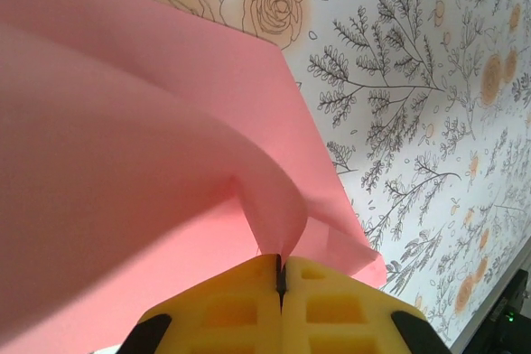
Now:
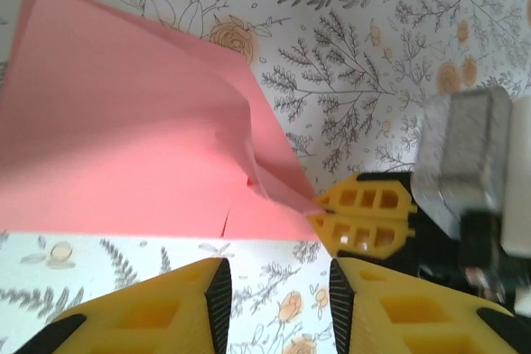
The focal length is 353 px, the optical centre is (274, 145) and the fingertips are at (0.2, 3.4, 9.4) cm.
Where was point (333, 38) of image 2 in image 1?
[397, 11]
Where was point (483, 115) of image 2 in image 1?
out of view
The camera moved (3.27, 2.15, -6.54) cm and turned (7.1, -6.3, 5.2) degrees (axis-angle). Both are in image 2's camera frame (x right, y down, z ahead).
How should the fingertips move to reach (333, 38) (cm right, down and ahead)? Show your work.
In image 1: (397, 11)
Lens distortion: small
Without the rotation = (397, 11) rotated by (-7.1, 6.3, -5.2) degrees = (425, 42)
Disparity in x = 425 - 333 = 92 px
Pixels from centre = 425 - 274 = 151 px
Depth = (focal length * move right - pixels from centre * move ahead) / disparity = (353 * 3.27 - 151 * (-6.54)) / 92 = (1154.31 - (-987.54)) / 92 = 2141.85 / 92 = 23.3 cm
Right of the camera = (x - centre x) * depth / focal length = (333 - 274) * 23.3 / 353 = 3.9 cm
Down from the camera = (y - centre y) * depth / focal length = (38 - 145) * 23.3 / 353 = -7.1 cm
From the fingertips = (right, down, depth) - fingertips = (3.9, -7.1, 23.3) - (0.2, 3.4, 9.4) = (3.7, -10.5, 13.9) cm
If I closed now, would that point be between the fingertips? no
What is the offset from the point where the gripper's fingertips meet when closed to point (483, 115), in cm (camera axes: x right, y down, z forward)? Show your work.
In image 1: out of view, so can't triangulate
Estimated depth ~ 10.6 cm
Right of the camera = (x - centre x) * depth / focal length = (483 - 274) * 10.6 / 353 = 6.3 cm
Down from the camera = (y - centre y) * depth / focal length = (115 - 145) * 10.6 / 353 = -0.9 cm
From the fingertips = (right, down, depth) - fingertips = (6.3, -0.9, 10.6) - (0.2, 3.4, 9.4) = (6.1, -4.3, 1.2) cm
If I closed now, would that point be between the fingertips? no
